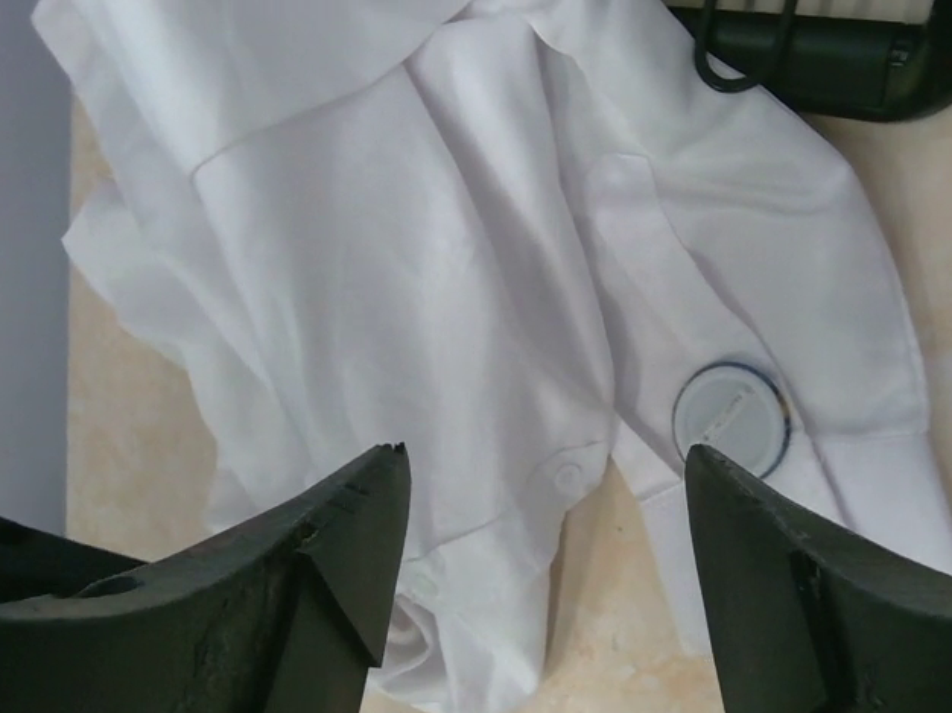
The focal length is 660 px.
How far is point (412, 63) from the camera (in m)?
0.25
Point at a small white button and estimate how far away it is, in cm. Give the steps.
Position in the image: (732, 415)
Endpoints: (677, 402), (789, 430)
Size in the image = √((789 − 677)² + (430 − 402)²) = 115 px
True size ≈ 4.1 cm
Depth = focal length × true size / size in the image = 660 × 4.1 / 115 = 23.5 cm
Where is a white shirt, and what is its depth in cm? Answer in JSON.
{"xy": [449, 225], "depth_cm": 23.5}
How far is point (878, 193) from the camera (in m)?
0.20
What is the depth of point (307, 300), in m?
0.22
